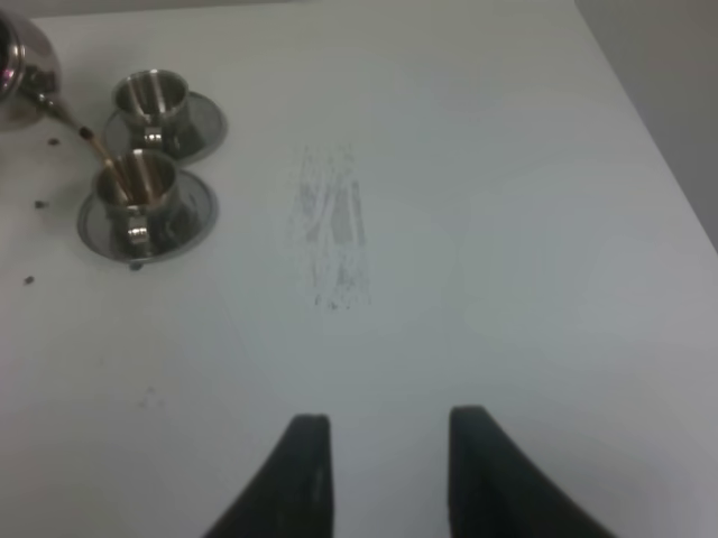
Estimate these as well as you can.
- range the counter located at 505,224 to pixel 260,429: 0.232 m
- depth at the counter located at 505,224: 0.495 m
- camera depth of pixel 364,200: 0.510 m
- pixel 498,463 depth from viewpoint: 0.095 m
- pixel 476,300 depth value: 0.450 m
